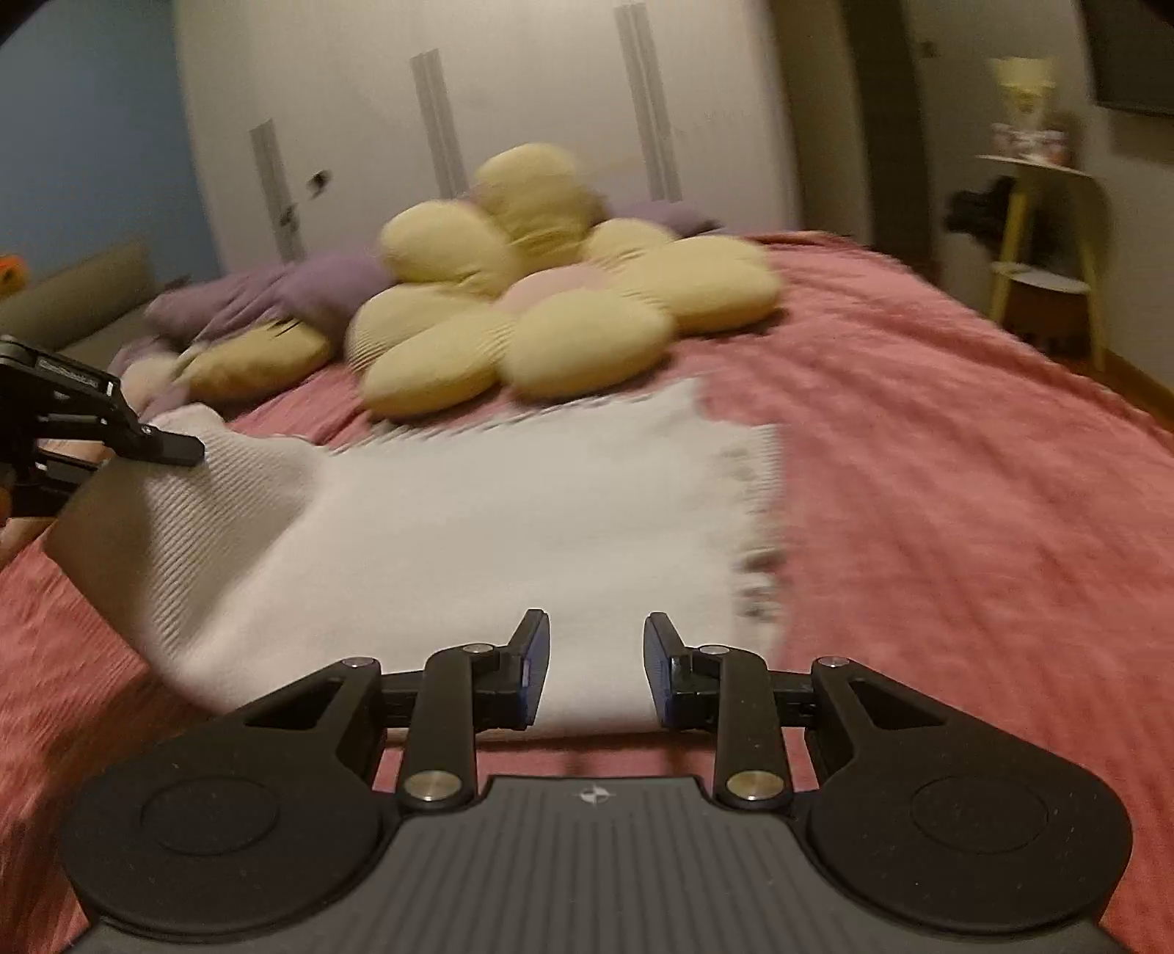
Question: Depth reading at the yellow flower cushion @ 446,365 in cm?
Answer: 46.9

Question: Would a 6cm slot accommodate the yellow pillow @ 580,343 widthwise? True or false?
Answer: false

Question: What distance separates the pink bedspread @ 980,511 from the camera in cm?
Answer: 22.4

